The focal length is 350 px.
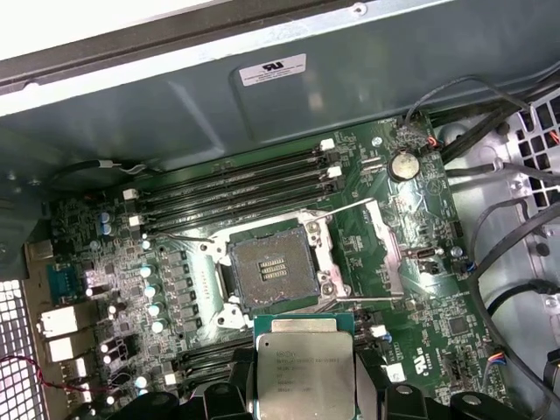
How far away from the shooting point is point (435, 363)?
0.25 m

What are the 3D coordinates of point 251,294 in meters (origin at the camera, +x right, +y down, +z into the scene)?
(-0.020, 0.058, 0.255)

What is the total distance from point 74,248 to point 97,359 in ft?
0.28

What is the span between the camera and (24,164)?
19.2cm

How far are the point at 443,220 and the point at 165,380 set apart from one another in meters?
0.24

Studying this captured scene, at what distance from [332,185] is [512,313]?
0.17 metres

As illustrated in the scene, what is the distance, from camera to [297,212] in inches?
10.21

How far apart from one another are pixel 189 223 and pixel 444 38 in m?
0.20

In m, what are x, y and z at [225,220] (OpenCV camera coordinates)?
(-0.040, 0.004, 0.263)

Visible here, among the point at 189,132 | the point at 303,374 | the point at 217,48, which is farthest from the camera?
the point at 189,132

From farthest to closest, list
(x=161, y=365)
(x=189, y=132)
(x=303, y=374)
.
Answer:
(x=161, y=365), (x=189, y=132), (x=303, y=374)

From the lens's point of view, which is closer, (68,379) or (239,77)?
(239,77)

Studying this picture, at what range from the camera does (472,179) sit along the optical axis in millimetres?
274

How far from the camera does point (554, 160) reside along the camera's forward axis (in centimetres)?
23.5

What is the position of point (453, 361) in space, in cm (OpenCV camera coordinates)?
(12.6, 10.6, 24.7)

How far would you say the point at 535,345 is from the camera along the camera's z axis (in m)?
0.26

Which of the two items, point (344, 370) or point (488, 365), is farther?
point (488, 365)

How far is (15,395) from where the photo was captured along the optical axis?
0.20 meters

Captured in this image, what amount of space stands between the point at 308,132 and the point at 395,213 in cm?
8.8

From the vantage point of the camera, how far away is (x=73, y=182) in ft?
0.78

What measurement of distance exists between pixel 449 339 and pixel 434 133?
0.16m

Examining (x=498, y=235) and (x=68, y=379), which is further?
(x=498, y=235)

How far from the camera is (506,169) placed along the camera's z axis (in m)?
0.27
